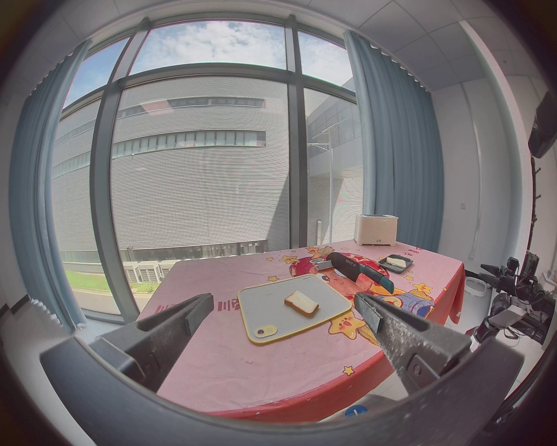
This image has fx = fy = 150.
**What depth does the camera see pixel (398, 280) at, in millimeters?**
Its depth is about 402 mm.

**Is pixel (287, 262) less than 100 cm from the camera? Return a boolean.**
true

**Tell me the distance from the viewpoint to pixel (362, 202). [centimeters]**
Around 124.9 cm.

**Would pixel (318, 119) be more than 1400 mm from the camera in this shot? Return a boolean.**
false

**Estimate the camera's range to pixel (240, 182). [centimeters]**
98.7 cm or so.

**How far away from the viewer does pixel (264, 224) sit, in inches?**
I'd say 43.0 in.

